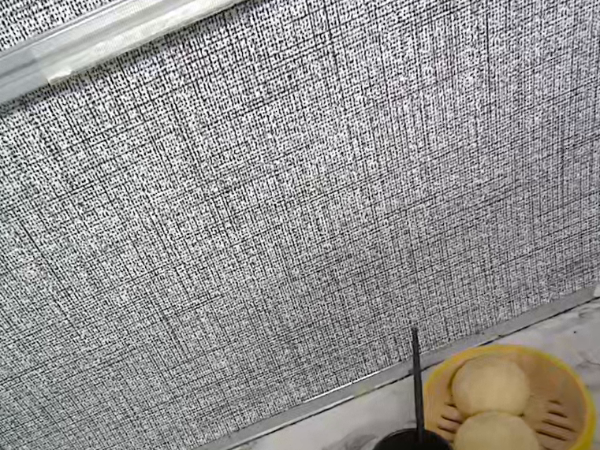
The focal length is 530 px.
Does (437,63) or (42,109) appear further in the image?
(437,63)

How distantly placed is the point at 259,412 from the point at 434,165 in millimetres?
367

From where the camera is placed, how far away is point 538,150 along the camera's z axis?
0.650 meters

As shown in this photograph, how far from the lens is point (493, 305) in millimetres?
716

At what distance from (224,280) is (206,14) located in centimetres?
26.6

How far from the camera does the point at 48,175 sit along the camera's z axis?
52.1 centimetres

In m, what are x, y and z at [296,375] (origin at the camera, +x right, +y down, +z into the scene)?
(-0.006, 0.191, 0.689)

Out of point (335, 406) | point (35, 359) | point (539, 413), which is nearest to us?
point (539, 413)

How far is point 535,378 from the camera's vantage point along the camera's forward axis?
1.854ft

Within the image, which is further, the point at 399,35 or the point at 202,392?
the point at 202,392

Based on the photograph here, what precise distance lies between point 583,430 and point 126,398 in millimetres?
512

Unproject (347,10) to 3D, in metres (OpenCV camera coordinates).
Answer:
(0.040, -0.180, 0.536)

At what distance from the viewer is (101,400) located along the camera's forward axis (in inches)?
24.97

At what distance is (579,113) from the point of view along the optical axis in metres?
0.644

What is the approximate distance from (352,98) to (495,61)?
5.97 inches

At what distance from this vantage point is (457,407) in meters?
0.571

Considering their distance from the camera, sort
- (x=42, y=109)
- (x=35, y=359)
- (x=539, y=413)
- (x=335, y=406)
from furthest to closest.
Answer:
(x=335, y=406) > (x=35, y=359) > (x=539, y=413) > (x=42, y=109)

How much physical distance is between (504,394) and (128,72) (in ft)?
1.553

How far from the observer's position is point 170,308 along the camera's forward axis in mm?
610

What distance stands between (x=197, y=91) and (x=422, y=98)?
0.761 feet

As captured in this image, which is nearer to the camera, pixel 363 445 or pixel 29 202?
pixel 29 202

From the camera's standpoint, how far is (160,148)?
0.537 metres

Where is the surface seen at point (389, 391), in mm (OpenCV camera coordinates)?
(111, 200, 659)
